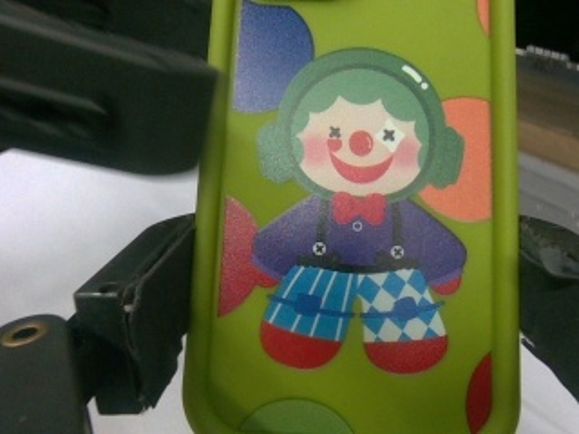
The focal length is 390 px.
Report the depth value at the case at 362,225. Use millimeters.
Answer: 83
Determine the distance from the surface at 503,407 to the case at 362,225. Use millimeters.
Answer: 47
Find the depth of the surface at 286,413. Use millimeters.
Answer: 82
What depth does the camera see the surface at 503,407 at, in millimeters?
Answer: 77
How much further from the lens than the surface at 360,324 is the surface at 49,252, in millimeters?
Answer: 228
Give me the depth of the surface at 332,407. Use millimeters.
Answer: 81
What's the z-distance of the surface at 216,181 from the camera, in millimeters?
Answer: 86
